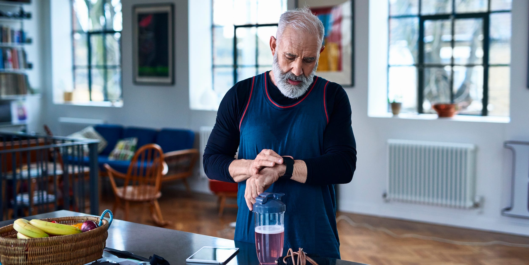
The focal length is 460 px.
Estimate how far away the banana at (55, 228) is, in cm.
144.4
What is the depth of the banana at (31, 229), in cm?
140.6
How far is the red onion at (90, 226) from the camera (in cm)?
147.0
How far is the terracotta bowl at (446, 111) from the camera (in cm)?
479.3
